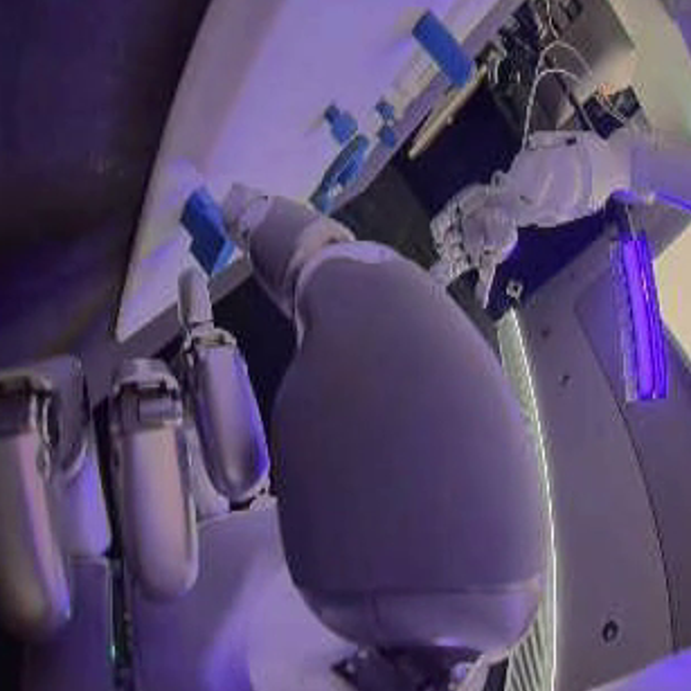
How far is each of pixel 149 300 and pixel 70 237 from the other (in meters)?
0.08

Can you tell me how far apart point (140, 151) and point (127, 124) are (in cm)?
1.3

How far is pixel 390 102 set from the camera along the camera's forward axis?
276 millimetres

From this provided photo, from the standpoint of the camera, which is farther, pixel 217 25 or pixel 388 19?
pixel 388 19

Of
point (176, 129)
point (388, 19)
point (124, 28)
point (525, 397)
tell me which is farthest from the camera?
point (525, 397)

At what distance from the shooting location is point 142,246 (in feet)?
0.33

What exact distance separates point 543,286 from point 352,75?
3084mm

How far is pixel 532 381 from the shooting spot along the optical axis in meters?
2.08

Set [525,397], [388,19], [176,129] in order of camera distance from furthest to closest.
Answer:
[525,397], [388,19], [176,129]

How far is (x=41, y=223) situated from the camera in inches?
2.15

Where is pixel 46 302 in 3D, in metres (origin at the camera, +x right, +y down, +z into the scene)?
(-0.109, -0.012, 0.075)

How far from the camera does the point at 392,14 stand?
9.9cm

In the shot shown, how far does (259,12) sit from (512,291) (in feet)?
10.08

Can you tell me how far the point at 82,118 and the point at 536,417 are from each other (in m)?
2.32

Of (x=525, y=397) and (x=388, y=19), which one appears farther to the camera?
(x=525, y=397)

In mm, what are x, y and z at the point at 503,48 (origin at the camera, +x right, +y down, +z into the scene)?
(731, -973, 990)

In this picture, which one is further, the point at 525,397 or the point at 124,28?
the point at 525,397

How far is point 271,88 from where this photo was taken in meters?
0.08

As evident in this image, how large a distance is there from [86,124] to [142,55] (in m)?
0.02

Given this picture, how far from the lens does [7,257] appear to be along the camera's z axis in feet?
0.16

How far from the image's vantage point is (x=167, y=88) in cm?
6.6

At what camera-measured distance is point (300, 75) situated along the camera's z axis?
0.09 meters

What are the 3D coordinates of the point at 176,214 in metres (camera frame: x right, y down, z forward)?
(-0.069, -0.044, 0.108)
